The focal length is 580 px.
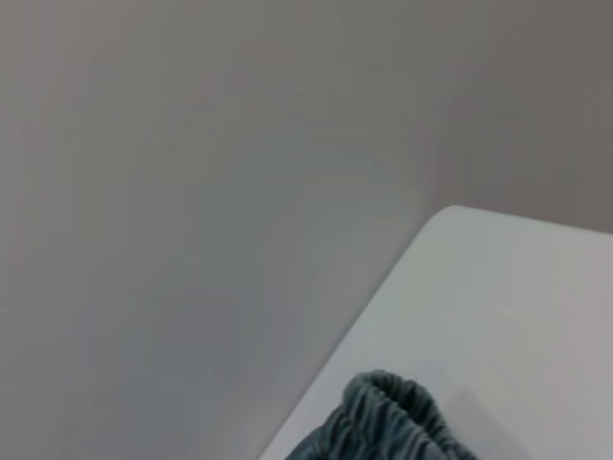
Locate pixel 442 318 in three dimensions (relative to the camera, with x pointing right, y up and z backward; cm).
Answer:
(7.9, -5.4, -35.7)

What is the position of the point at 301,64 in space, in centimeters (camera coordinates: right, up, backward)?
(-0.7, 10.5, -36.5)

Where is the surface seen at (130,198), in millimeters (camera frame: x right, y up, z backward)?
(-112, 20, -359)

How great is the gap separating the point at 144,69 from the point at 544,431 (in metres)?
0.28

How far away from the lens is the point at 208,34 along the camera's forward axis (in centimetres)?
34.2

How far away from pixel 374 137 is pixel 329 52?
66mm

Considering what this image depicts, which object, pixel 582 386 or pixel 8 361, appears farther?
pixel 8 361

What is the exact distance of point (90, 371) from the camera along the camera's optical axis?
39.4cm

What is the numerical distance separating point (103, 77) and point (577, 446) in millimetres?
299

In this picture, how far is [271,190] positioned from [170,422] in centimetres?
18.6

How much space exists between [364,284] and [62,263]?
0.701 feet

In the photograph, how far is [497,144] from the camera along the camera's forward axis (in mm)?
435

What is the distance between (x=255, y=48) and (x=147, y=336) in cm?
20.4

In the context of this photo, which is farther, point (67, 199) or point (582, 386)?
point (67, 199)

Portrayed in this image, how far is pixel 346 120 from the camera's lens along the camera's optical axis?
1.275ft

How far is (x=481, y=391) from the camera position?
0.948 feet

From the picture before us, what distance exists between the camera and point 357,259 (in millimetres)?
436

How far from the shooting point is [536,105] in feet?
1.43

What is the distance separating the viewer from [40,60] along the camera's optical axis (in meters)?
0.32

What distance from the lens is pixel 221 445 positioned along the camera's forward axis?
443 mm
